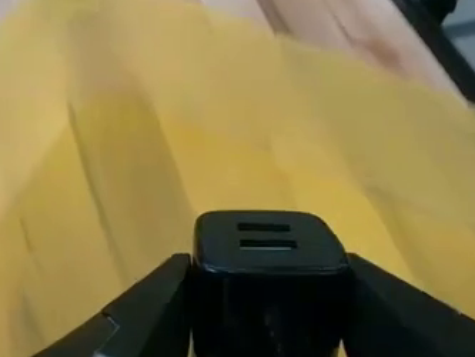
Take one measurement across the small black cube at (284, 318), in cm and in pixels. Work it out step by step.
True span: about 3.1 cm
Opposite edges: (193, 318), (347, 318)
Span in pixels = 347 - 193 = 154 px
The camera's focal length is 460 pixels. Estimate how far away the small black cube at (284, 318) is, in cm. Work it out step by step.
Distance from the camera = focal length * true span / span in pixels = 460 * 3.1 / 154 = 9.3 cm
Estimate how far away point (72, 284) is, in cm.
19.6
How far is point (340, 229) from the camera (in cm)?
22.4
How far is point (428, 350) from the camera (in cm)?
6.5
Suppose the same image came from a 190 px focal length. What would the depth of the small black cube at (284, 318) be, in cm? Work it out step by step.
Distance from the camera = focal length * true span / span in pixels = 190 * 3.1 / 154 = 3.8 cm
